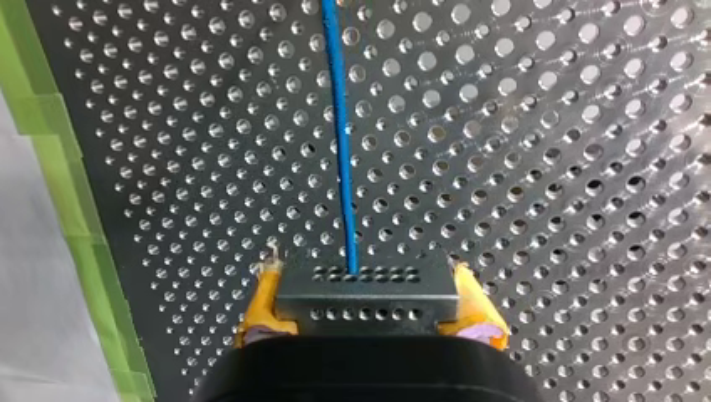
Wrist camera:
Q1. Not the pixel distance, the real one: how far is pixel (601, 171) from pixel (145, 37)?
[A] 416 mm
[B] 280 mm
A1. B

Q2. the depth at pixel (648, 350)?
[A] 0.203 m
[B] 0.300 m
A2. B

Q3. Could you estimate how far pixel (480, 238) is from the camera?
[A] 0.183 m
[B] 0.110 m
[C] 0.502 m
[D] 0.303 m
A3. D

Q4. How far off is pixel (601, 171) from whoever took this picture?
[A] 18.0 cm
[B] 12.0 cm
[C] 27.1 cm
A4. C

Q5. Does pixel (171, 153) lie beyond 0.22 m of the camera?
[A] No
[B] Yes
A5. B

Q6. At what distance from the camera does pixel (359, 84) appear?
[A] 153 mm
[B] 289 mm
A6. B

